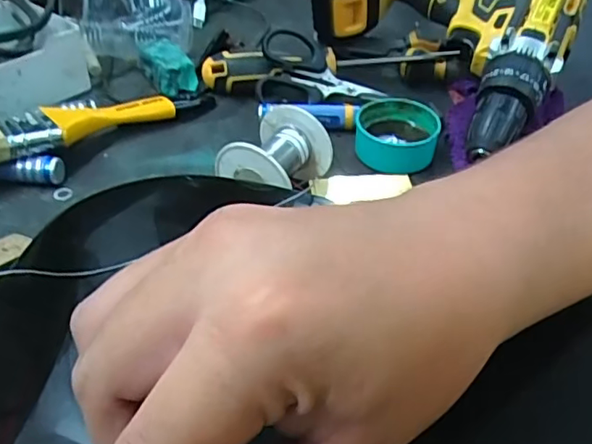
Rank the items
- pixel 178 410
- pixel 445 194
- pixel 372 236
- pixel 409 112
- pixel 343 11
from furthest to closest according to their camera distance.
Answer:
pixel 343 11 → pixel 409 112 → pixel 445 194 → pixel 372 236 → pixel 178 410

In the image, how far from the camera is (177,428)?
129 mm

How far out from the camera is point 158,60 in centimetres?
46.5

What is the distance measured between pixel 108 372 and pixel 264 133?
0.252 metres

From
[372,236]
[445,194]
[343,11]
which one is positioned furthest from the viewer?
[343,11]

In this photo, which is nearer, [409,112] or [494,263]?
[494,263]

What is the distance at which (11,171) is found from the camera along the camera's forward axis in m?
0.370

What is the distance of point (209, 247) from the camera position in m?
0.149

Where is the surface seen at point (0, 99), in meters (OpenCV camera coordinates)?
(-0.205, -0.085, 0.413)

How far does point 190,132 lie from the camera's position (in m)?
0.432

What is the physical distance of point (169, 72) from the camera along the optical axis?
1.503 ft

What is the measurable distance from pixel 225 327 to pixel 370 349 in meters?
0.037

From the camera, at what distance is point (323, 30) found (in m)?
0.488

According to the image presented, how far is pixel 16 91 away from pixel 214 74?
0.142 metres

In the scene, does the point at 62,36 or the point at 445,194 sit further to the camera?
the point at 62,36

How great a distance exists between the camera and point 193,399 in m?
0.129

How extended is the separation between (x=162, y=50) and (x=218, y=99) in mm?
62

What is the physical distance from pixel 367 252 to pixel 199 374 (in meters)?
0.055

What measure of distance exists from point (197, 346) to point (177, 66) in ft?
1.211

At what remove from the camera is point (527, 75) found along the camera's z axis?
391 mm

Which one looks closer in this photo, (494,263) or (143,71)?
(494,263)

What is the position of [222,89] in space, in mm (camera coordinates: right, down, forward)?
(-59, -107, 469)

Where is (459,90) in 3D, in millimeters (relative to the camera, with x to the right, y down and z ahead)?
(138, -110, 462)
